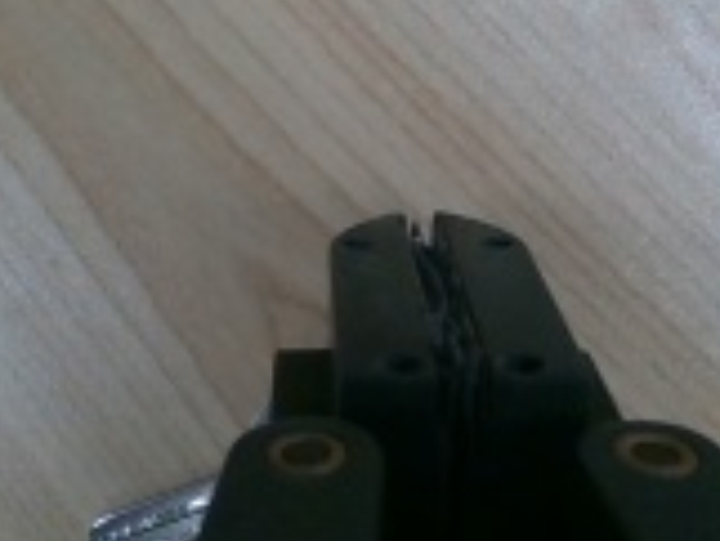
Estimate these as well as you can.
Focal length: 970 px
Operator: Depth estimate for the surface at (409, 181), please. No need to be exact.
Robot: 12 cm
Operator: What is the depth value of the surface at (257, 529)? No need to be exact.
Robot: 6 cm
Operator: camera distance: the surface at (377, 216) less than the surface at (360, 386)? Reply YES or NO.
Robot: NO
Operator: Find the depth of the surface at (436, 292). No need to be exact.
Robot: 9 cm
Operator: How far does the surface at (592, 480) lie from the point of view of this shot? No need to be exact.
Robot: 7 cm
